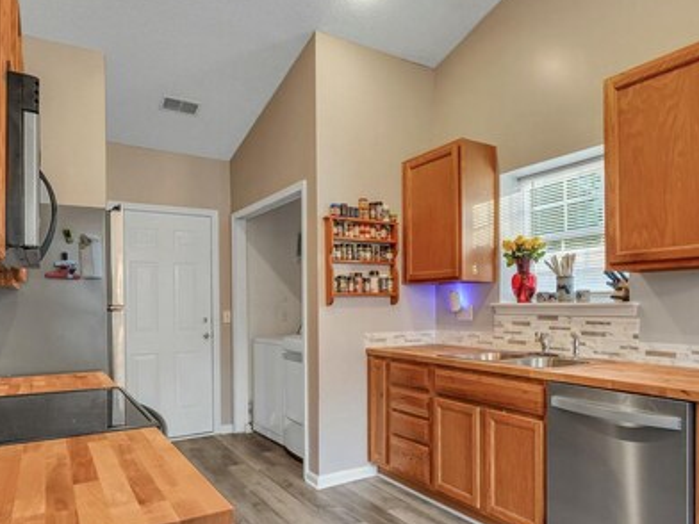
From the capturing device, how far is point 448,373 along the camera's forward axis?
9.43ft

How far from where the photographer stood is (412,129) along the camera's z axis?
3.95 metres

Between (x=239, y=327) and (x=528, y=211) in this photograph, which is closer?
(x=528, y=211)

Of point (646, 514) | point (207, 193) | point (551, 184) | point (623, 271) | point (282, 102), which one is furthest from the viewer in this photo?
point (207, 193)

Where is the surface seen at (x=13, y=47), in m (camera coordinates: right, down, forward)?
(-0.83, -0.53, 1.43)

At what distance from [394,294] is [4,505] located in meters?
2.95

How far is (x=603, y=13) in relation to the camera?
2808mm

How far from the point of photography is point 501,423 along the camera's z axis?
2.51 meters

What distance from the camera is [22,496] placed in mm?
932

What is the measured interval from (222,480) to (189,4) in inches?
119

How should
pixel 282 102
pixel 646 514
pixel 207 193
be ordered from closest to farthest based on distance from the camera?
pixel 646 514
pixel 282 102
pixel 207 193

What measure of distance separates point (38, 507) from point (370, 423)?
9.34 feet

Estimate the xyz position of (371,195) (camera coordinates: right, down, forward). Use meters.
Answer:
(0.17, -0.46, 3.72)

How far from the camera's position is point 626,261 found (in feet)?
7.56

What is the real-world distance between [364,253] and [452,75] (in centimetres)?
146

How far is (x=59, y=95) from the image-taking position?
10.3 ft

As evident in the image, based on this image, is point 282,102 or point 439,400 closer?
point 439,400

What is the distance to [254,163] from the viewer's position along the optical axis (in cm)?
449

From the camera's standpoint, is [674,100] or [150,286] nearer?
[674,100]

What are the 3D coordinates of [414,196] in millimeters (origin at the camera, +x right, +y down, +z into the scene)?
(464, -444, 3690)

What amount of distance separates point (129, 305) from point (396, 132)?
2562 millimetres

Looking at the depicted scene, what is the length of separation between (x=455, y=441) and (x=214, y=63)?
297cm

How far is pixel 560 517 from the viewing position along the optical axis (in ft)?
7.09
